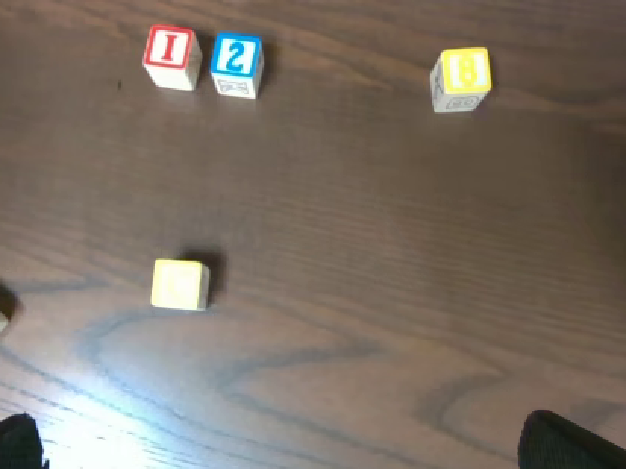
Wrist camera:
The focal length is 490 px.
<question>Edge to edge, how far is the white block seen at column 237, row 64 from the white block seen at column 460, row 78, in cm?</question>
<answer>12</answer>
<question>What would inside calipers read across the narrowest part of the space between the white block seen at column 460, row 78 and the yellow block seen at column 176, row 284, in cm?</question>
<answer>19</answer>
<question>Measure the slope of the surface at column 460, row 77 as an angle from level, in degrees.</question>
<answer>7</answer>
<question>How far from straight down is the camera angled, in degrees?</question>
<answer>11</answer>
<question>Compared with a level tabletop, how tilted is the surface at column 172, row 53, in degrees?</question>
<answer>2</answer>
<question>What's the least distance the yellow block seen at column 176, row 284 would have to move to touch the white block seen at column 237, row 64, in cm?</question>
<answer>12</answer>
